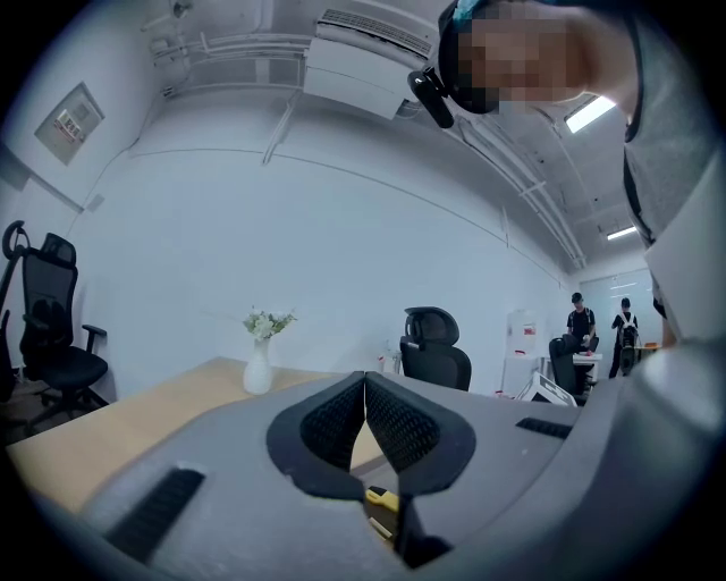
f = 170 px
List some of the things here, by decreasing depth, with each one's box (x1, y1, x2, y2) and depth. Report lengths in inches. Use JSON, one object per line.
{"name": "black office chair", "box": [399, 308, 472, 391], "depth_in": 26.6}
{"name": "white flower bouquet", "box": [244, 308, 296, 340], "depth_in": 19.9}
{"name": "white vase", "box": [243, 339, 272, 395], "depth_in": 19.6}

